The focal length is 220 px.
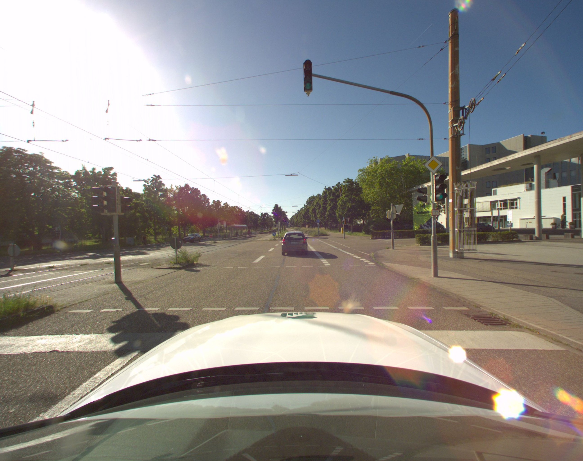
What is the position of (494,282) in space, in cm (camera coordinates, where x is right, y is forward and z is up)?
(537, 589, -142)

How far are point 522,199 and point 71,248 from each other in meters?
85.9

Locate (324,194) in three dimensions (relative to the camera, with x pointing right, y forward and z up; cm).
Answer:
(880, 6616, 1051)

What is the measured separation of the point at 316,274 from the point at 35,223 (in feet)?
118

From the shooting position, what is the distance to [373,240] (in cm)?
2854

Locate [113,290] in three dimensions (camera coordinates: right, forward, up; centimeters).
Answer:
(-517, 618, -172)

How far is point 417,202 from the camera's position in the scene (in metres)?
39.6

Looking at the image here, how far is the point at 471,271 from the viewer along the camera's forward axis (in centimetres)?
727

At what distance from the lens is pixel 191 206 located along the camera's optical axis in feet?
182

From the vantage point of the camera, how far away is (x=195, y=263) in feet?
37.8

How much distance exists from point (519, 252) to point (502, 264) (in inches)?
263

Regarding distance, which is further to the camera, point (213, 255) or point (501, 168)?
point (501, 168)

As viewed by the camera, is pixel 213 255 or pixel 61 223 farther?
pixel 61 223

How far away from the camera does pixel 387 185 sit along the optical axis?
4294cm

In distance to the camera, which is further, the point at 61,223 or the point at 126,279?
the point at 61,223

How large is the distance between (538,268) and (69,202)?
143 feet

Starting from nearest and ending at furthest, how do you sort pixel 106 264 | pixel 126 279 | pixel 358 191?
pixel 126 279, pixel 106 264, pixel 358 191

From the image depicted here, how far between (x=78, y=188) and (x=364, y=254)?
3777cm

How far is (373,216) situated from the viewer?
158 ft

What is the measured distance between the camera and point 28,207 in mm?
24842

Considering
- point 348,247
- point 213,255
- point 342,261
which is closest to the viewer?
point 342,261

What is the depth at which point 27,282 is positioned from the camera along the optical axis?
25.4ft

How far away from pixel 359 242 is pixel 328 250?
27.8 ft
